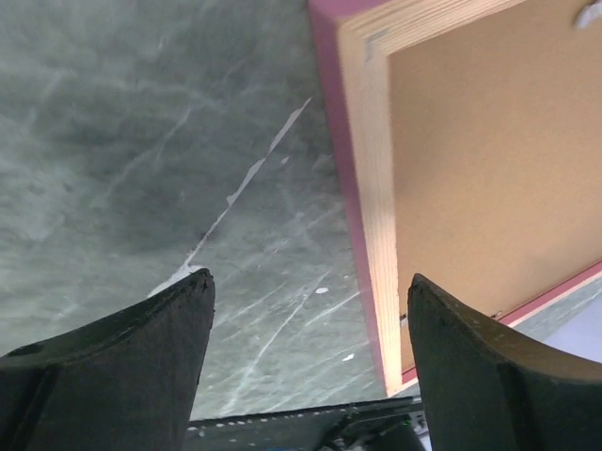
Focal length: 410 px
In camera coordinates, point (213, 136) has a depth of 13.6 centimeters.
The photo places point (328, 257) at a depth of 20.9 centimeters.
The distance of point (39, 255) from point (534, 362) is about 14.8 centimeters.
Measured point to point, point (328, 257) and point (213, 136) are 9.7 centimeters apart.
